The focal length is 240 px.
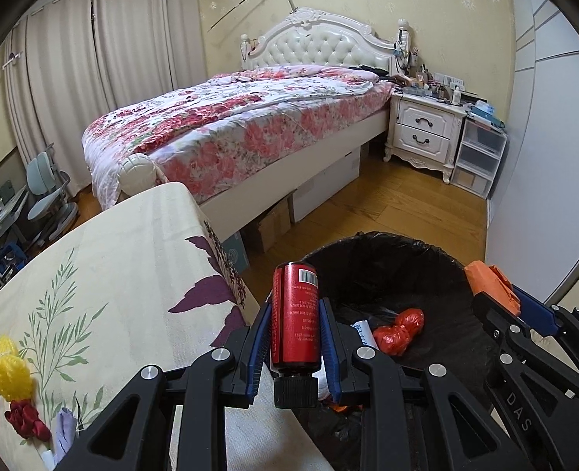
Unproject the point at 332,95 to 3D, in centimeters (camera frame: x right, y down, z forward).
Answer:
(19.4, -64.2, 94.5)

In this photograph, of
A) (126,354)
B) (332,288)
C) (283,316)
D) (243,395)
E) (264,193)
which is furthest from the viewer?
(264,193)

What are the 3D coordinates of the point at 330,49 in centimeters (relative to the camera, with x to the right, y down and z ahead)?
(35.9, -168.9, 165.8)

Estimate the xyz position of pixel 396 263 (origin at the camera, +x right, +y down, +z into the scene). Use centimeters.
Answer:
(14.3, 3.6, 29.6)

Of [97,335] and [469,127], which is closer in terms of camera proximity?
[97,335]

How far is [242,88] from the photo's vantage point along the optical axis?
1.04 meters

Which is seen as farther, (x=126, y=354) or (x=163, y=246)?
(x=163, y=246)

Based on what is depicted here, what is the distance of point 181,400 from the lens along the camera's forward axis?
0.06 metres

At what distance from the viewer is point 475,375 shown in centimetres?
16.7

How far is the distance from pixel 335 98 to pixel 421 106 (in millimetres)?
756

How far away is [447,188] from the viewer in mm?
1400

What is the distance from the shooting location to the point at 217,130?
598mm

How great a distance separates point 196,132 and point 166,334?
1.902 feet

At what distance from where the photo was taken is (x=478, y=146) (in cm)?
115.9

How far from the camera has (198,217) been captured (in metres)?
0.25

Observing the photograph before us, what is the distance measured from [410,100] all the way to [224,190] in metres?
1.39

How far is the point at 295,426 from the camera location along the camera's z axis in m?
0.10

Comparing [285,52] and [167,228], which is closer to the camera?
[167,228]

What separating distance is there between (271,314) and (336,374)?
50 millimetres

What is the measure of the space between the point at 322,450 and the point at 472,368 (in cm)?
18.7

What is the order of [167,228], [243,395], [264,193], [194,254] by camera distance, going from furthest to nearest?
[264,193]
[167,228]
[194,254]
[243,395]

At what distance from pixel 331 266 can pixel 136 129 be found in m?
0.78

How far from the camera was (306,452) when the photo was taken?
8.9cm
